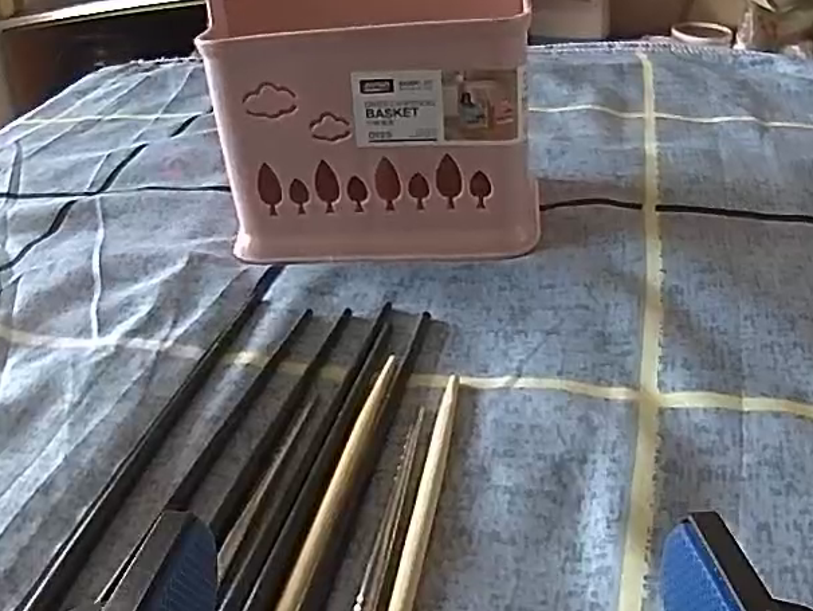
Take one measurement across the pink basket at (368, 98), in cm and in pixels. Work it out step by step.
True size ≈ 13.8 cm
Opposite edges: (213, 103), (523, 90)
Size in the image = √((523 − 213)² + (103 − 90)²) = 310 px
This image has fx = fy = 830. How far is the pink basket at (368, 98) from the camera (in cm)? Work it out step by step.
Distance = focal length × true size / size in the image = 830 × 13.8 / 310 = 36.9 cm
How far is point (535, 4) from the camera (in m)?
1.59
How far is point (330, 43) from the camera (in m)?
0.34
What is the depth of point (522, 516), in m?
0.24
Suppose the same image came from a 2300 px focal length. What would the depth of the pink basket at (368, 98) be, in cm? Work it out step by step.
Distance = focal length × true size / size in the image = 2300 × 13.8 / 310 = 102.4 cm
